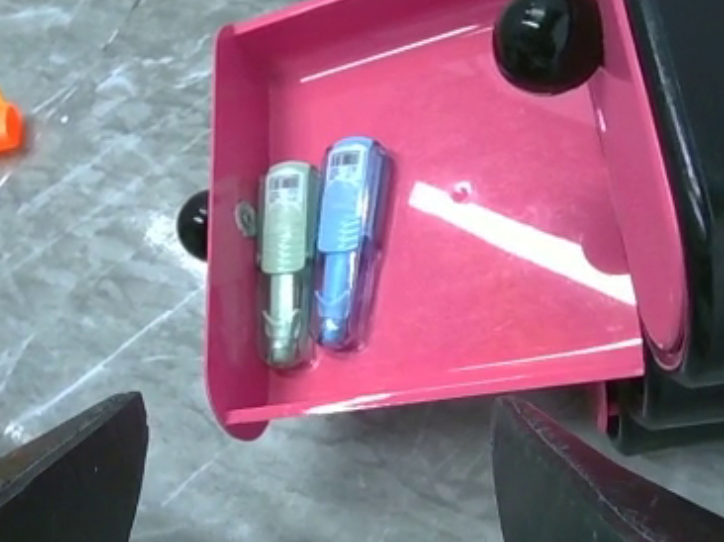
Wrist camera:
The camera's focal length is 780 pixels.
Estimate the distance between the camera and the spot at pixel (32, 129). Give it in mm.

Maybe 440 mm.

ok so the spot at pixel (6, 220) and the spot at pixel (218, 362), which one is further away from the camera in this shot

The spot at pixel (6, 220) is the more distant one.

Estimate the distance between the camera and the spot at pixel (600, 422). Give it in mm.

The spot at pixel (600, 422) sits about 305 mm away.

How far is the spot at pixel (188, 359) from where the picture was taken in mm?

That's 370 mm.

